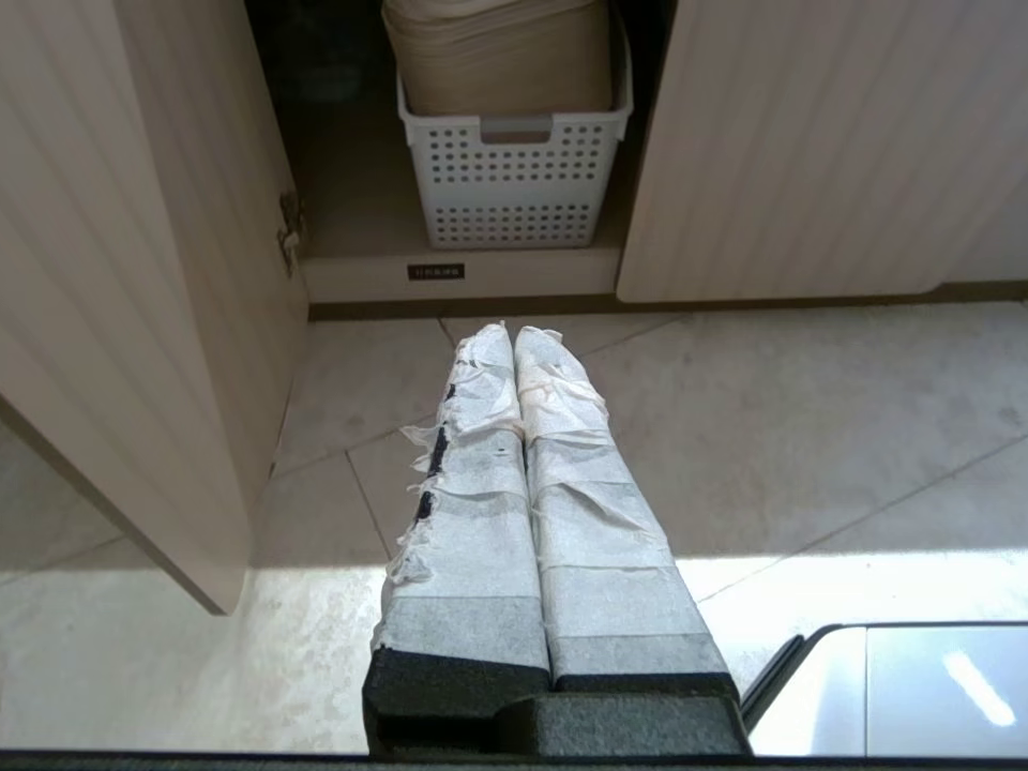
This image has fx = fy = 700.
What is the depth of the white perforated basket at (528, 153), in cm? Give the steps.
Physical span ≈ 23.7 cm
Endpoints: (417, 175), (623, 135)
Span in pixels = √((623 - 417)² + (175 - 135)²) = 210 px
Distance from the camera = focal length × physical span / span in pixels = 700 × 23.7 / 210 = 79.0 cm
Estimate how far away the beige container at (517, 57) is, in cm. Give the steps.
Physical span ≈ 23.3 cm
Endpoints: (396, 57), (609, 57)
Span in pixels = 609 - 396 = 213 px
Distance from the camera = focal length × physical span / span in pixels = 700 × 23.3 / 213 = 76.6 cm
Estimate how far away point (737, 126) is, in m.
0.68
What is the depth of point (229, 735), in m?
0.67
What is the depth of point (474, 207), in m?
0.86
